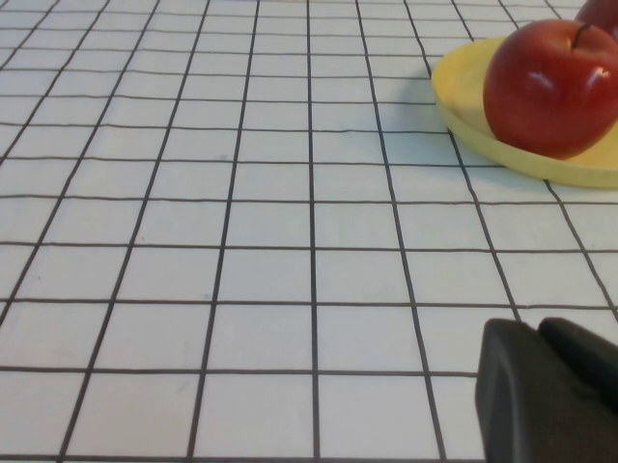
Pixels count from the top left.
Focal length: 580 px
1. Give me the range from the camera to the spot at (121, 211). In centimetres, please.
33.5
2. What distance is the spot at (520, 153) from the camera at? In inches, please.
13.8
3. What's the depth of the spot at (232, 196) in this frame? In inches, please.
13.7
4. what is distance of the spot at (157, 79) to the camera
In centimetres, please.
45.5
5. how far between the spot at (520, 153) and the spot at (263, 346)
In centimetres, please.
19.8
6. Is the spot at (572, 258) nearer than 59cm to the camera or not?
yep
